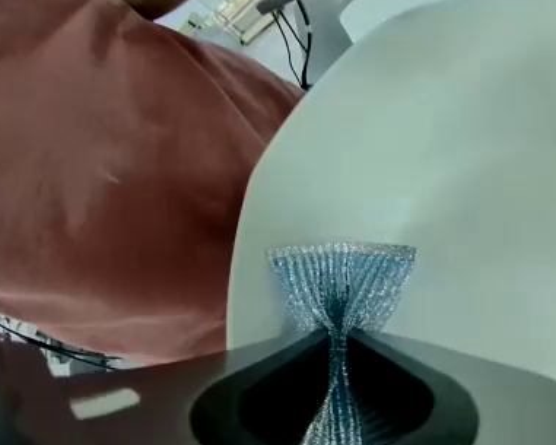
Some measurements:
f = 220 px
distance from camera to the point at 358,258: 102mm
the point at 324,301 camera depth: 105mm
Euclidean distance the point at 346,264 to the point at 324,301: 22mm
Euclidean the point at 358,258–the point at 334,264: 12mm
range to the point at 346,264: 103mm
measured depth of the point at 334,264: 105mm
